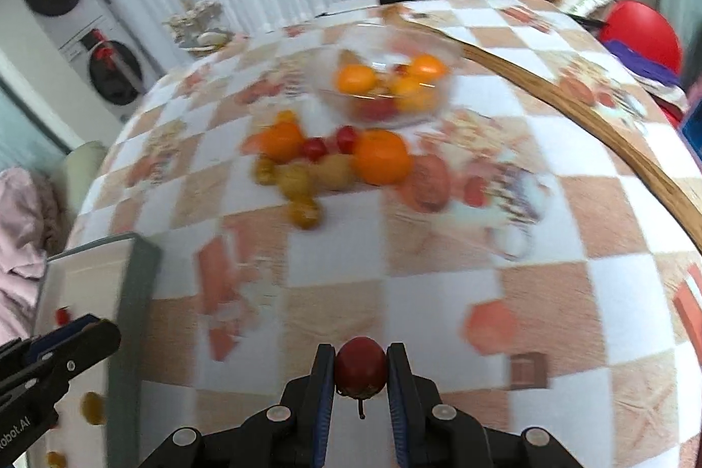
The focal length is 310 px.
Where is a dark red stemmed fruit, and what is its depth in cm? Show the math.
Location: (361, 371)
Edges: (343, 396), (377, 343)
Size in pixels = √((377 - 343)² + (396 - 343)²) = 63 px
Actual size ≈ 2.4 cm
Depth = focal length · actual size / size in pixels = 310 · 2.4 / 63 = 11.8 cm
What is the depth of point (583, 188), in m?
0.173
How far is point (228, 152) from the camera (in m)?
0.265
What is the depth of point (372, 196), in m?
0.206
